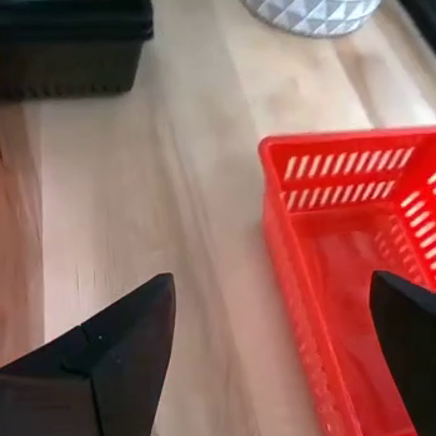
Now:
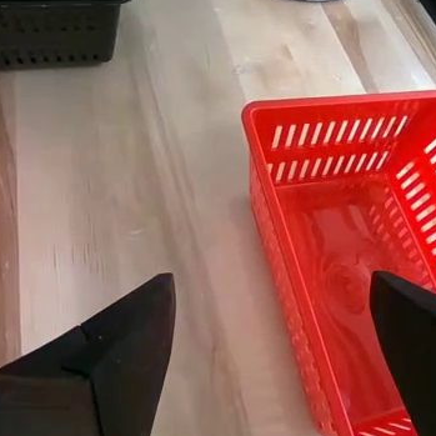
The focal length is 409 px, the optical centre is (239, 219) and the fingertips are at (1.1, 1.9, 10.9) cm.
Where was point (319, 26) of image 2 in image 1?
[326, 61]
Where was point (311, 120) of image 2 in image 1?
[322, 152]
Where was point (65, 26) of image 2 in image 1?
[90, 61]
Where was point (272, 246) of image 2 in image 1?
[285, 270]
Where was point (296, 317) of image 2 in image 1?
[308, 339]
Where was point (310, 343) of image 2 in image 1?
[322, 363]
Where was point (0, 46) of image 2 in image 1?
[28, 79]
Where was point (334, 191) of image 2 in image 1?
[343, 218]
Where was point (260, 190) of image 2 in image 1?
[273, 217]
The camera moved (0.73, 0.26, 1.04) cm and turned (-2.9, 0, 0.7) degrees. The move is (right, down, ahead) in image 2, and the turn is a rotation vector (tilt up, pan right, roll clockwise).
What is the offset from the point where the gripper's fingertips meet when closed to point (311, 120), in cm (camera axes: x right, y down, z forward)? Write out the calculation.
In image 1: (322, 152)
Lens distortion: small
Without the rotation = (322, 152) rotated by (2.9, 0, -0.7) degrees = (322, 130)
Disparity in x = 322 − 311 = 11 px
Pixels from centre = 322 − 239 = 83 px
Depth = (focal length × move right − pixels from centre × move ahead) ÷ disparity = (409 × 0.73 − 83 × 1.04) ÷ 11 = (298.57 − 86.32) ÷ 11 = 212.25 ÷ 11 = 19.3 cm
Right of the camera = (x − centre x) × depth ÷ focal length = (311 − 239) × 19.3 ÷ 409 = 3.4 cm
Down from the camera = (y − centre y) × depth ÷ focal length = (120 − 219) × 19.3 ÷ 409 = -4.7 cm
Offset = (right, down, depth) − fingertips = (3.4, -4.7, 19.3) − (1.1, 1.9, 10.9) = (2.3, -6.6, 8.4) cm
Between the fingers? no
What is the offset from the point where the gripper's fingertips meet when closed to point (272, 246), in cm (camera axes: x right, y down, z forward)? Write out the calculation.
In image 1: (285, 270)
Lens distortion: small
Without the rotation = (285, 270) rotated by (2.9, 0, -0.7) degrees = (285, 249)
Disparity in x = 285 − 272 = 13 px
Pixels from centre = 285 − 239 = 46 px
Depth = (focal length × move right − pixels from centre × move ahead) ÷ disparity = (409 × 0.73 − 46 × 1.04) ÷ 13 = (298.57 − 47.84) ÷ 13 = 250.73 ÷ 13 = 19.3 cm
Right of the camera = (x − centre x) × depth ÷ focal length = (272 − 239) × 19.3 ÷ 409 = 1.6 cm
Down from the camera = (y − centre y) × depth ÷ focal length = (246 − 219) × 19.3 ÷ 409 = 1.3 cm
Offset = (right, down, depth) − fingertips = (1.6, 1.3, 19.3) − (1.1, 1.9, 10.9) = (0.5, -0.6, 8.4) cm
Between the fingers? no
